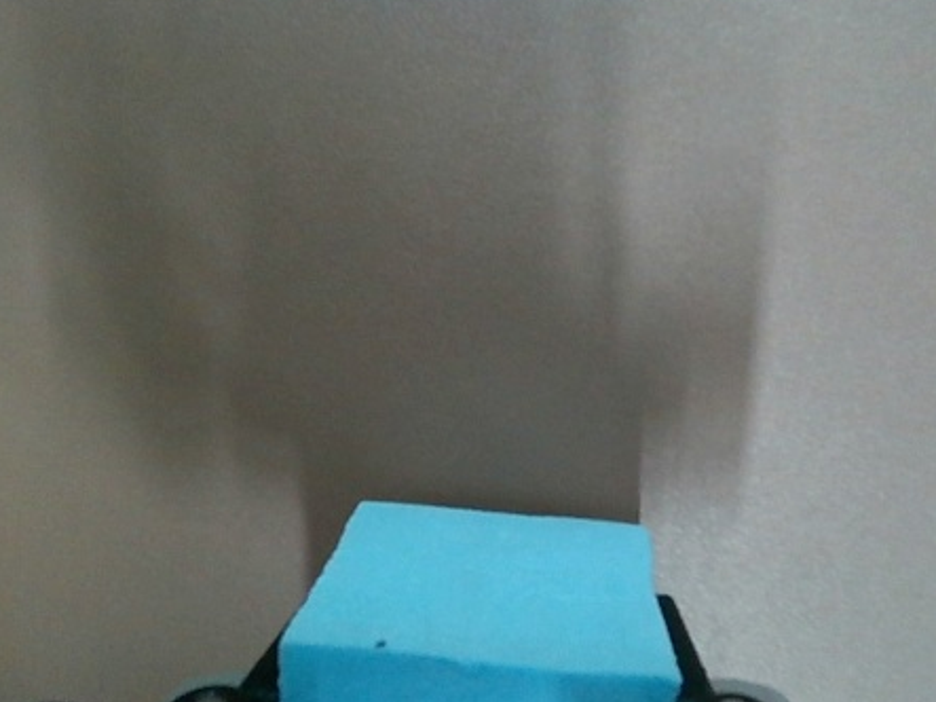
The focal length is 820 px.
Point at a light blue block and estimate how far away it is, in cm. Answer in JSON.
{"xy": [478, 669], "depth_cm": 11.7}
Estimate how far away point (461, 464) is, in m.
0.17
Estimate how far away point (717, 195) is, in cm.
16.1
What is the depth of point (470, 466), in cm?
17.5
